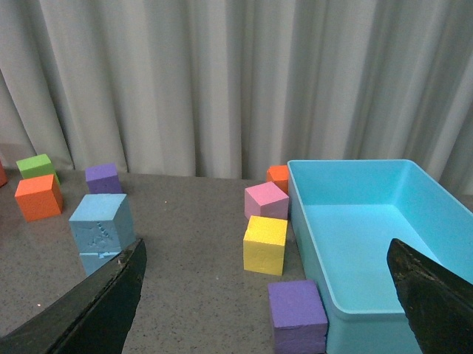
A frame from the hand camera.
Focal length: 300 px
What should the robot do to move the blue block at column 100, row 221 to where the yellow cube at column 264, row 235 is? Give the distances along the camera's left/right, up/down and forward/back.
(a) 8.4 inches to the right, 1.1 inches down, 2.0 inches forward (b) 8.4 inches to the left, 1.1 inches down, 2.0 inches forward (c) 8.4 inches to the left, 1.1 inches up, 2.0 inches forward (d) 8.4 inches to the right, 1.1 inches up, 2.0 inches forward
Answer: a
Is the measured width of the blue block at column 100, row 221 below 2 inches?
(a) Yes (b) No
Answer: b
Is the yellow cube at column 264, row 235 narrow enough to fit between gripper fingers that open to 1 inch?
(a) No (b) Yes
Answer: a
